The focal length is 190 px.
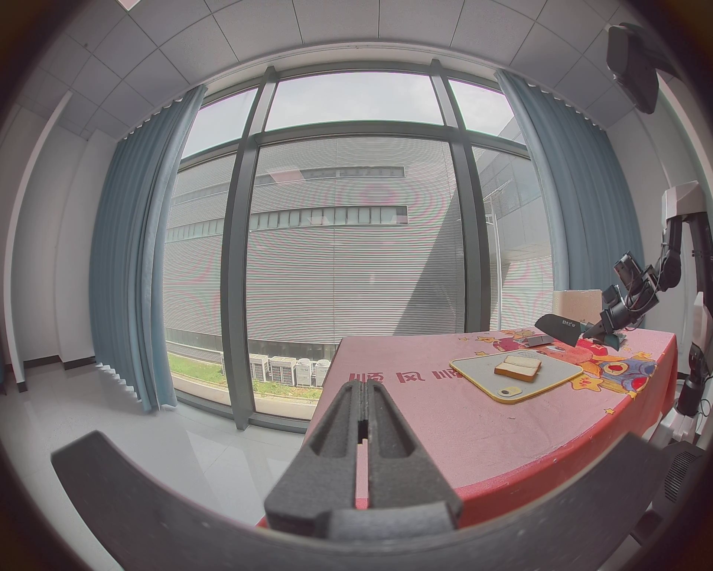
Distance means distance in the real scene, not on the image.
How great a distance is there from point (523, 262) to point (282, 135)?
1.889m

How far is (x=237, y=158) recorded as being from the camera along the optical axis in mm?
1011

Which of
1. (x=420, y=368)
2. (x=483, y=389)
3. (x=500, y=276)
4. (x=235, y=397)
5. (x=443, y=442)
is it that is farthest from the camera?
(x=500, y=276)

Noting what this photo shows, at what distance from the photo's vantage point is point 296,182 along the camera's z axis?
3.761ft

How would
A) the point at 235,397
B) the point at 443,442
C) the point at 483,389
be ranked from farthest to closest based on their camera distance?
1. the point at 235,397
2. the point at 483,389
3. the point at 443,442

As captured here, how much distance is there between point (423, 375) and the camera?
1.147ft

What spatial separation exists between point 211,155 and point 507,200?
86.70 inches

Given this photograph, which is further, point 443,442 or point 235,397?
point 235,397

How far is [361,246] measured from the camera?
1.123 m

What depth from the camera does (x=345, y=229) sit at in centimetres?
112.7

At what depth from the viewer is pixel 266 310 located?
1141 millimetres

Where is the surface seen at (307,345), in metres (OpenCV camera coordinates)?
(-0.290, 0.367, 1.126)

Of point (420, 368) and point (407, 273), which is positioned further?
point (407, 273)

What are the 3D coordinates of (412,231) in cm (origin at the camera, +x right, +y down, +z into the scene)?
(34.1, -32.1, 111.4)

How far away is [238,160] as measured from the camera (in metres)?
1.010

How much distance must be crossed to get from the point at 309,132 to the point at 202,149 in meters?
0.934

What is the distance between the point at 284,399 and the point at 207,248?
115.1 cm

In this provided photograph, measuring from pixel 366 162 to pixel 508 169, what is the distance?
1.059 metres

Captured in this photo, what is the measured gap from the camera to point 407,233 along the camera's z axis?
1115 mm

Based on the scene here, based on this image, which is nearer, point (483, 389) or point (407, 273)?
point (483, 389)

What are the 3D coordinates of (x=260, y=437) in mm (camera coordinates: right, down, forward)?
(-560, 902, 889)

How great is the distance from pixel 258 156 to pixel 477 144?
5.212 feet

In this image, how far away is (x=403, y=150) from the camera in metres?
1.126
